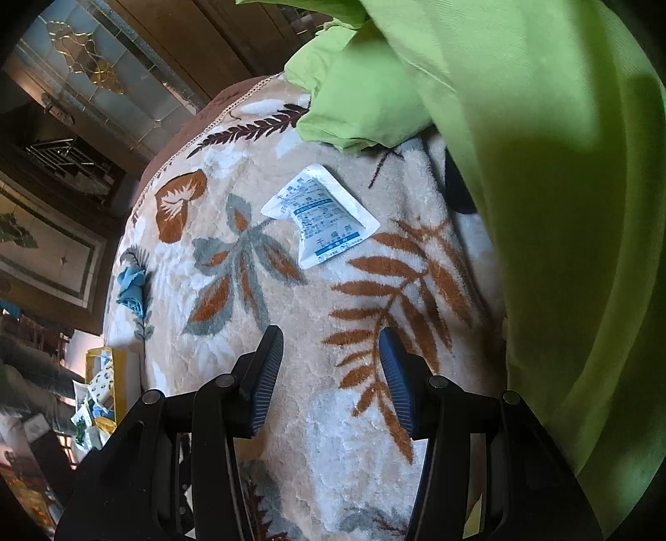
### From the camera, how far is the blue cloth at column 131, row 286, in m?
About 0.255 m

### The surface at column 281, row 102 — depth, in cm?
About 28.8 cm

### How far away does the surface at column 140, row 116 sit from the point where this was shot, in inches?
About 27.2 in

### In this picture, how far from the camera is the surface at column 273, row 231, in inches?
About 8.8 in

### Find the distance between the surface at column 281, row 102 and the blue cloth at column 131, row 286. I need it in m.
About 0.312 m

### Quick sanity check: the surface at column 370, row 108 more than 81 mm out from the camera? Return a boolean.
True

